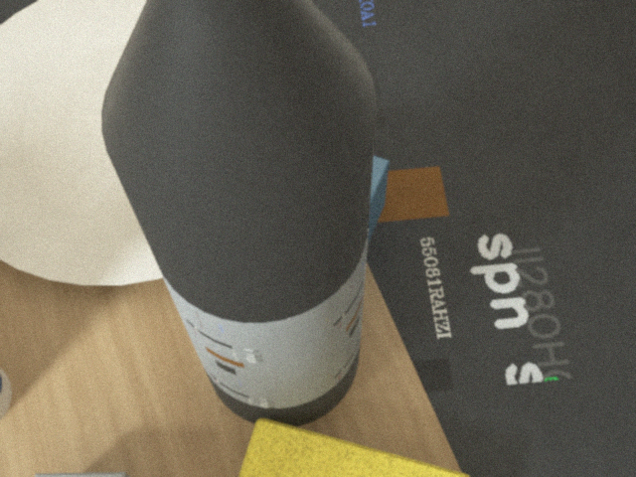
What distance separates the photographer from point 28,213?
50.0 cm

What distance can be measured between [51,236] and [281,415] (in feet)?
0.60

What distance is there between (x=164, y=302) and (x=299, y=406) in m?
0.12

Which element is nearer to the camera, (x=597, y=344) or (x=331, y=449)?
(x=331, y=449)

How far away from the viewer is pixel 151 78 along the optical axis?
0.726 feet

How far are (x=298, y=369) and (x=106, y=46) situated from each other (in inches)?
12.39

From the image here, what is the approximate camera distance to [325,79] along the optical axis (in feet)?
0.76

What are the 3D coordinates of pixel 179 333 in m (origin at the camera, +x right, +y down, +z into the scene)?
(-0.081, 0.055, 0.472)

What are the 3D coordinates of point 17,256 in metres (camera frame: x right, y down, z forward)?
(-0.177, 0.011, 0.479)

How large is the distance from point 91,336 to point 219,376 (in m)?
0.12

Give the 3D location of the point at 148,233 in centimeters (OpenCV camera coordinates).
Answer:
(-5.7, -0.2, 27.4)

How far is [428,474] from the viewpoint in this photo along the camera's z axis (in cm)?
39.9

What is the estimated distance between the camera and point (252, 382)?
374mm

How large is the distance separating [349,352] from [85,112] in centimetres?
26.5

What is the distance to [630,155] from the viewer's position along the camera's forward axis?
1.714ft

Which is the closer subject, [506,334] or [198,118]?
[198,118]

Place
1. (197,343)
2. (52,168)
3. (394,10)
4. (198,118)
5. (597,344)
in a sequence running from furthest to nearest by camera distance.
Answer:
(394,10)
(52,168)
(597,344)
(197,343)
(198,118)

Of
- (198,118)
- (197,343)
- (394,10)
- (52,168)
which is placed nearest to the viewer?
(198,118)

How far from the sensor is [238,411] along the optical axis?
437mm

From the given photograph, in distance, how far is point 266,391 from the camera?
384 mm

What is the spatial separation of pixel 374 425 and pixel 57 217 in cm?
23.1

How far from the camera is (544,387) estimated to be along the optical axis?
453 millimetres

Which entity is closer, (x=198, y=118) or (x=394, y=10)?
(x=198, y=118)
